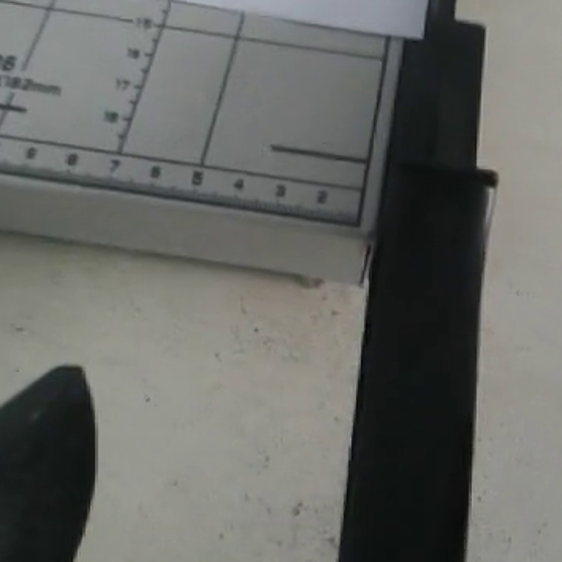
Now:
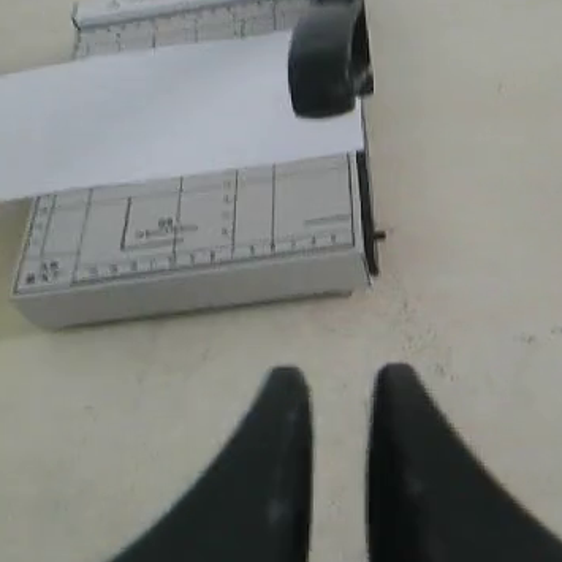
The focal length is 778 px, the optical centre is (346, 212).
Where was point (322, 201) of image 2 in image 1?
[317, 116]
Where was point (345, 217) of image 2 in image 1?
[355, 162]
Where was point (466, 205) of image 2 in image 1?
[556, 178]
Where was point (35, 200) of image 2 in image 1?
out of view
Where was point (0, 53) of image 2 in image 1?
out of view
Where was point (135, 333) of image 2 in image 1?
out of view
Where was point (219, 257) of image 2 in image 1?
[85, 168]
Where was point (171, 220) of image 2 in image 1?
[13, 63]
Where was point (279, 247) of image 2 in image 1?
[209, 185]
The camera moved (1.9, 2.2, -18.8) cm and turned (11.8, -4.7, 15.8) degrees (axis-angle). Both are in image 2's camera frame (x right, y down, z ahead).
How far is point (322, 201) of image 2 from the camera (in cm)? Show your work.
Same point in image 1: (317, 116)
Lens distortion: small
Without the rotation = (317, 116) rotated by (-11.8, 4.7, -15.8) degrees = (377, 278)
Parallax in y = 278 - 201 = 77 px
Pixels from centre = 278 - 212 = 66 px
Depth = (focal length · move down - pixels from centre · move ahead) / parallax = (778 · 2.2 - 66 · (-18.8)) / 77 = (1711.6 - (-1240.8)) / 77 = 2952.4 / 77 = 38.3 cm
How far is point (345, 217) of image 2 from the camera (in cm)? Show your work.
Same point in image 1: (355, 162)
Lens distortion: small
Without the rotation = (355, 162) rotated by (-11.8, 4.7, -15.8) degrees = (427, 312)
Parallax in y = 312 - 217 = 95 px
Pixels from centre = 312 - 212 = 100 px
Depth = (focal length · move down - pixels from centre · move ahead) / parallax = (778 · 2.2 - 100 · (-18.8)) / 95 = (1711.6 - (-1880)) / 95 = 3591.6 / 95 = 37.8 cm
